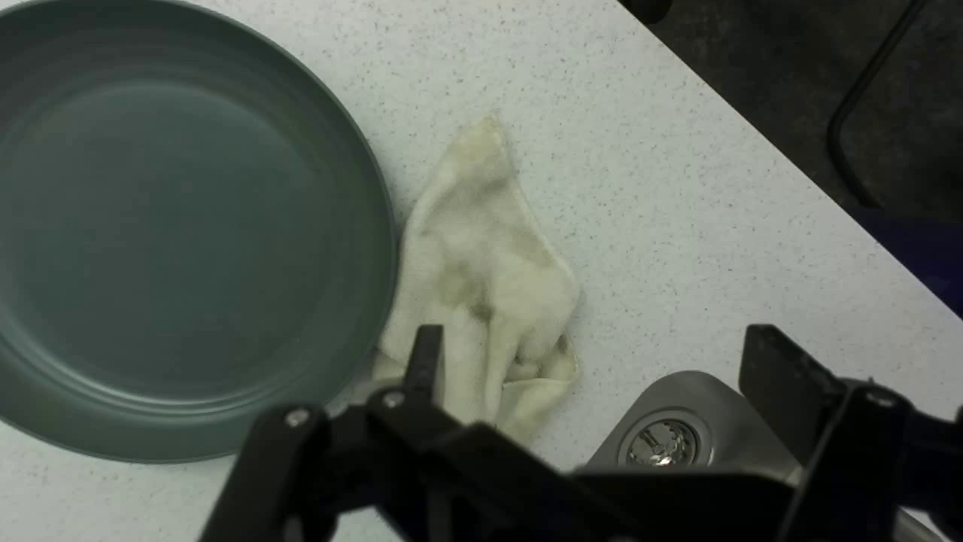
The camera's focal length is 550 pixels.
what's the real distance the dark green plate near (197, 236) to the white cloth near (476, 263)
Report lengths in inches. about 6.5 inches
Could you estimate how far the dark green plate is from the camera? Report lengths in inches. about 12.7 inches
